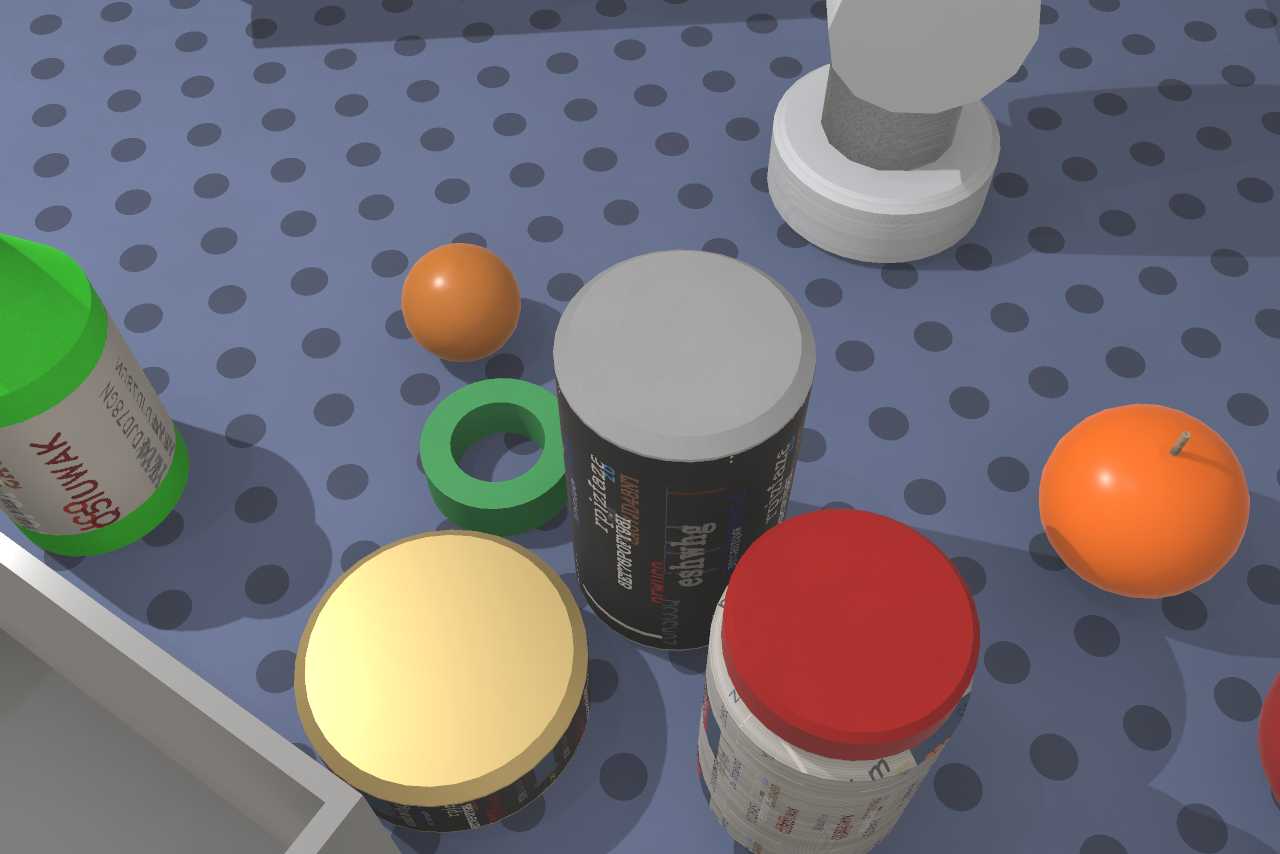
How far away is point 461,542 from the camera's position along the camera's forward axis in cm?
36.5

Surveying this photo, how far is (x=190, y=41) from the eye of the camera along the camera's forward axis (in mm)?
546

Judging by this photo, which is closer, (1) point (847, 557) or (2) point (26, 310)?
(1) point (847, 557)

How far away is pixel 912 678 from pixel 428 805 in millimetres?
140

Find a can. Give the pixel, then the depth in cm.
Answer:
[677,433], 28.2 cm

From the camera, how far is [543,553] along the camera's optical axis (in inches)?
15.81

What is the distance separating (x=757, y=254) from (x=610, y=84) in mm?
116

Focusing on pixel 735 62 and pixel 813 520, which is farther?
pixel 735 62

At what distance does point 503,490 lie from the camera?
39.3 centimetres

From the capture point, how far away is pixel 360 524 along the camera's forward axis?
408mm

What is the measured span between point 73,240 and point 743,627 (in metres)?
0.347

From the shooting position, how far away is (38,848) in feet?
1.136

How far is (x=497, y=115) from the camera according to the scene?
1.702 feet

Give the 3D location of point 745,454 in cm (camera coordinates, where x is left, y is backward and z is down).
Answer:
(-2.5, -28.7, 0.7)

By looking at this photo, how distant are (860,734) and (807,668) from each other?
0.018 m

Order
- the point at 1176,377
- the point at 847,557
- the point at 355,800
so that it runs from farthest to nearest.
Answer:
the point at 1176,377 > the point at 847,557 > the point at 355,800

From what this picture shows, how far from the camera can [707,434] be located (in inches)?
11.11

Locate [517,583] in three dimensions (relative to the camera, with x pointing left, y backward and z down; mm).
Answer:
(36, -357, 47)
